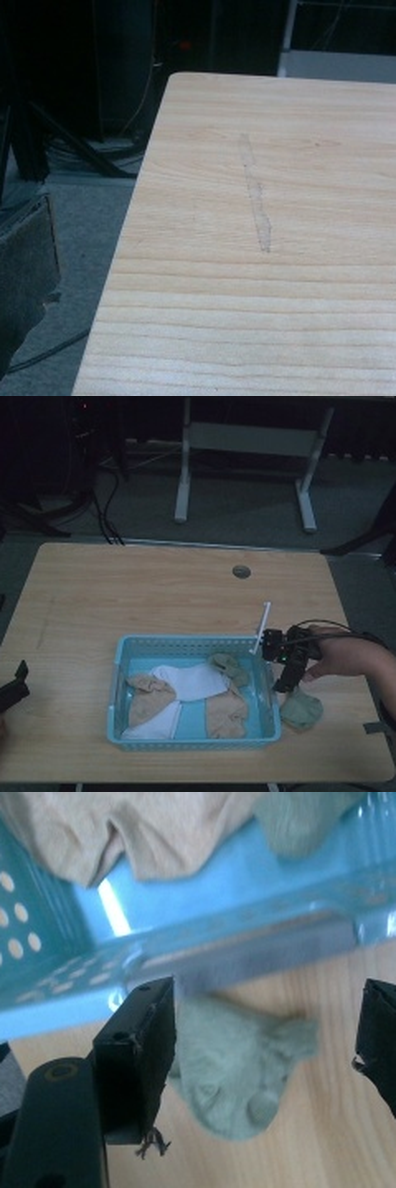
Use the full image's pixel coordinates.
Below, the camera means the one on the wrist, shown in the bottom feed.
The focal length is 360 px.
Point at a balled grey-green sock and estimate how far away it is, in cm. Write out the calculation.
Position in the image: (238, 1068)
Opposite edges: (218, 1136), (250, 1006)
Size in the image = sqrt((250 - 218)^2 + (1136 - 1006)^2) = 134 px
Actual size: about 7.7 cm
Depth = focal length * actual size / size in the image = 360 * 7.7 / 134 = 20.7 cm
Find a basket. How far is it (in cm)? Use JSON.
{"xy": [46, 966], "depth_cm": 17.7}
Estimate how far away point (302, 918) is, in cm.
13.4
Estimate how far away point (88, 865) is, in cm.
17.4
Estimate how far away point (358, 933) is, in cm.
11.7
